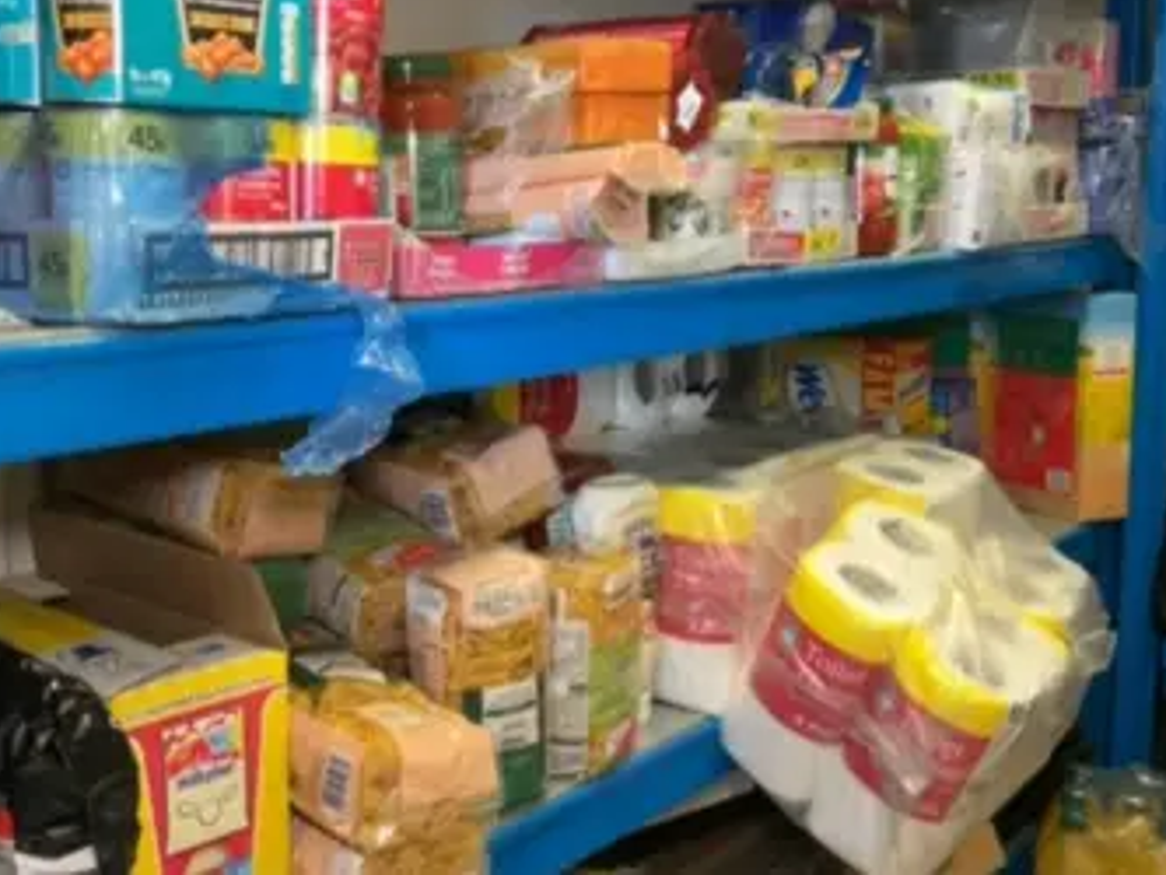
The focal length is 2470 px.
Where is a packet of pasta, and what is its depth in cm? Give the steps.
Location: (488, 652)
Endpoints: (463, 554), (523, 803)
Size in pixels = sqrt((523 - 463)**2 + (803 - 554)**2) = 256 px
True size ~ 15.9 cm
Distance = focal length * true size / size in pixels = 2470 * 15.9 / 256 = 153.4 cm
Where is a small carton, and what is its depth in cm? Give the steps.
Location: (1062, 404)
Endpoints: (1062, 516), (1066, 299)
Size in pixels = sqrt((1066 - 1062)**2 + (516 - 299)**2) = 217 px
True size ~ 20.2 cm
Distance = focal length * true size / size in pixels = 2470 * 20.2 / 217 = 229.9 cm
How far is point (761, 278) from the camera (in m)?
1.74
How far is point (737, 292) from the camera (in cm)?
171.3
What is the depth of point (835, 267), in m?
1.82
